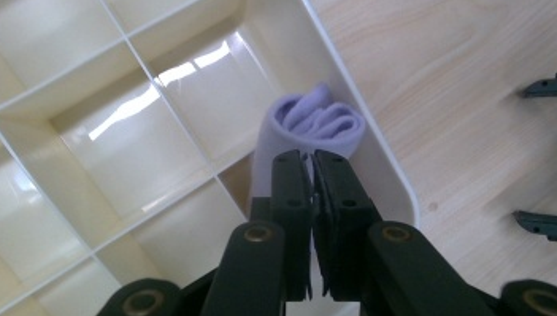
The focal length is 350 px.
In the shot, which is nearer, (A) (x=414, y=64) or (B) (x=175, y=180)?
(B) (x=175, y=180)

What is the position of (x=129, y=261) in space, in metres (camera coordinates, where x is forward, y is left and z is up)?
(0.161, 0.070, -0.049)

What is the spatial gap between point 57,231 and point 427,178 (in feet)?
0.704

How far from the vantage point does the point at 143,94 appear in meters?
0.178

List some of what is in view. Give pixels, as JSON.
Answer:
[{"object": "rolled lilac sock", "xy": [311, 131]}]

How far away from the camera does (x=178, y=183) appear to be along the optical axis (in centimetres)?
18.6

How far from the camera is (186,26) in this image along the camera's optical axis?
0.159 m

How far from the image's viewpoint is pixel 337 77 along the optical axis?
0.122m

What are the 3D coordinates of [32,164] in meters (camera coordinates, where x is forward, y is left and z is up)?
(0.133, 0.096, -0.003)

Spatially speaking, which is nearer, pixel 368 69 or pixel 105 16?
pixel 105 16

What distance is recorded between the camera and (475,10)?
0.218m

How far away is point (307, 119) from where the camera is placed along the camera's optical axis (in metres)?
0.119

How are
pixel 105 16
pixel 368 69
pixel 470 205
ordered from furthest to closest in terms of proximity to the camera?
1. pixel 470 205
2. pixel 368 69
3. pixel 105 16

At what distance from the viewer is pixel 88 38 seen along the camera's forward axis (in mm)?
171

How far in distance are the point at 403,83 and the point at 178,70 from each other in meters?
0.133

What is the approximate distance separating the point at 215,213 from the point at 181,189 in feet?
0.074

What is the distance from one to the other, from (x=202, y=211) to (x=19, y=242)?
91mm

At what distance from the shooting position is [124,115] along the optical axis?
177mm
